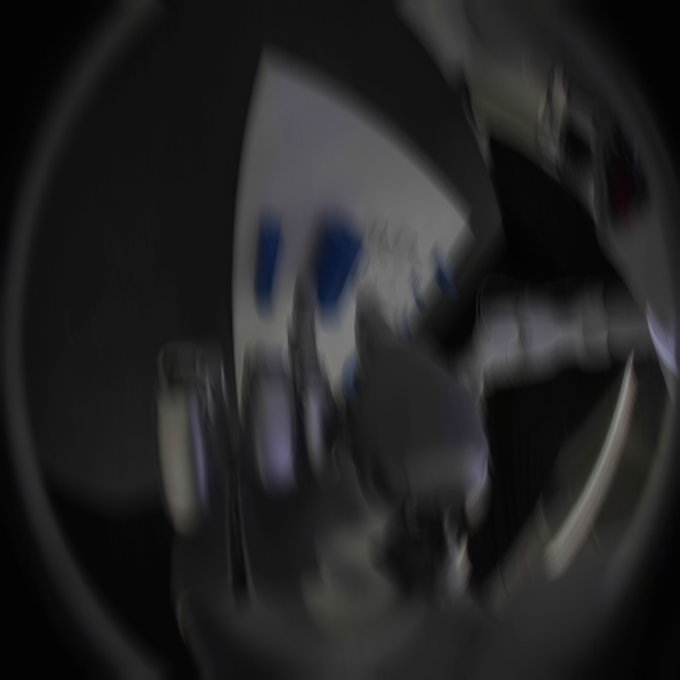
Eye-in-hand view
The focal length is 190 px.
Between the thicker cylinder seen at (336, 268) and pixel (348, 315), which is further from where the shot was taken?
pixel (348, 315)

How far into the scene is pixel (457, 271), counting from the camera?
379mm

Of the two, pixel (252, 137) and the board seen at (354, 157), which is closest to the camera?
pixel (252, 137)

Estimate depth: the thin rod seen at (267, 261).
112mm

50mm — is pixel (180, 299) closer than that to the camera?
no

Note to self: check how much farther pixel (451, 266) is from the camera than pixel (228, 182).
254mm

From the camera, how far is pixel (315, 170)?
103mm

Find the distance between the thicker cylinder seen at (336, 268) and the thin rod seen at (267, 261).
48mm

